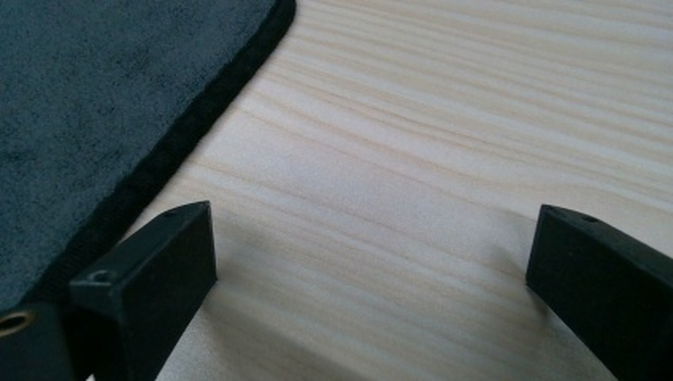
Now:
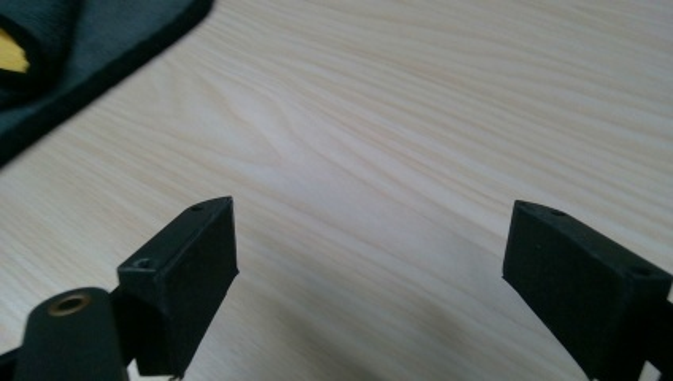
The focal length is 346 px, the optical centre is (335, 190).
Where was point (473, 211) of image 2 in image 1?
[396, 138]
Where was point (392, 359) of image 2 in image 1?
[305, 316]
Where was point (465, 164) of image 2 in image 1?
[385, 89]
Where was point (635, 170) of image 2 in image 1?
[573, 74]
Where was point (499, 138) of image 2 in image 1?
[422, 58]
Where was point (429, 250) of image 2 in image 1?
[345, 186]
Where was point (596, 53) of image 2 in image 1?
out of view
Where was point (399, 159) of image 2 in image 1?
[308, 93]
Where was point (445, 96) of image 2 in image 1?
[359, 21]
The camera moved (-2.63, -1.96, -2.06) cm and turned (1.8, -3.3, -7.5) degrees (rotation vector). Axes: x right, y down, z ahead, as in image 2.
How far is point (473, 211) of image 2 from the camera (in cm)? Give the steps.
Same point in image 1: (396, 138)
Lens distortion: small
Corrected for the turn = (396, 138) rotated by (-1.8, 3.3, 7.5) degrees = (422, 158)
Parallax in y = 158 - 211 = -53 px
Pixels from centre = 158 - 190 = -32 px
Depth = (focal length * move down - pixels from centre * move ahead) / parallax = (346 * (-1.96) - (-32) * (-2.06)) / (-53) = (-678.16 - 65.92) / (-53) = -744.08 / (-53) = 14.0 cm
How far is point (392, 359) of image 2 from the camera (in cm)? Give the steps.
Same point in image 1: (305, 316)
Lens distortion: small
Corrected for the turn = (305, 316) rotated by (-1.8, 3.3, 7.5) degrees = (308, 324)
Parallax in x = 308 - 392 = -84 px
Pixels from centre = 308 - 335 = -27 px
Depth = (focal length * move right - pixels from centre * move ahead) / parallax = (346 * (-2.63) - (-27) * (-2.06)) / (-84) = (-909.98 - 55.62) / (-84) = -965.6 / (-84) = 11.5 cm
